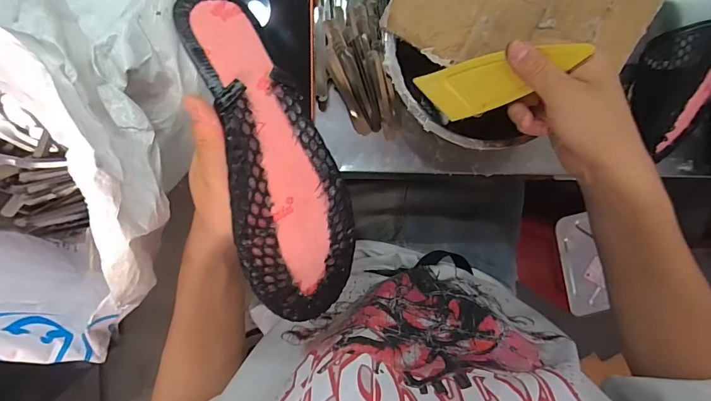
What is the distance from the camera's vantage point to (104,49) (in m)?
0.32

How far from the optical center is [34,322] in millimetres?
386

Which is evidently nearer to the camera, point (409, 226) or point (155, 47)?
point (155, 47)

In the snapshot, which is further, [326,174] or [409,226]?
[409,226]

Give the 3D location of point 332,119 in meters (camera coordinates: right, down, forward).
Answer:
(-0.025, -0.088, 0.437)

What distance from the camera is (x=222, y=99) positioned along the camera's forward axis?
25.5 cm

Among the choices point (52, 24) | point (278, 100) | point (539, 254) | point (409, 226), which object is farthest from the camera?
point (539, 254)

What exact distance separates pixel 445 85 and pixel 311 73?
0.15 m

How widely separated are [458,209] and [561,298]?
1.671ft

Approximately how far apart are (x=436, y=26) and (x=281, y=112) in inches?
6.90

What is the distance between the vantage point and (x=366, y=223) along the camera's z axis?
0.59m

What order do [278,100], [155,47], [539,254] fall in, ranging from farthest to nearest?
[539,254], [155,47], [278,100]

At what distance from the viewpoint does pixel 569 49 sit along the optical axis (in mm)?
305

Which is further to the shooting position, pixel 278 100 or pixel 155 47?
pixel 155 47

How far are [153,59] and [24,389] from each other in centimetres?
108.2

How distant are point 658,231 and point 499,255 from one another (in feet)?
0.99

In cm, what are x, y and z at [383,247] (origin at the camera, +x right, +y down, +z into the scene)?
(3.8, 6.4, 55.1)

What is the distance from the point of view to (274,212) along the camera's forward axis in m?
0.27

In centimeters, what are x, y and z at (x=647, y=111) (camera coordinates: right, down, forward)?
(29.5, -9.0, 40.8)

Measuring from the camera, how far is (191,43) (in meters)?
0.26

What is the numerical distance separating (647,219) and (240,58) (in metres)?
0.31

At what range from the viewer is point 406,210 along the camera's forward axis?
588 millimetres

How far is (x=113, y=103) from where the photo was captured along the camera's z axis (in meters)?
0.32
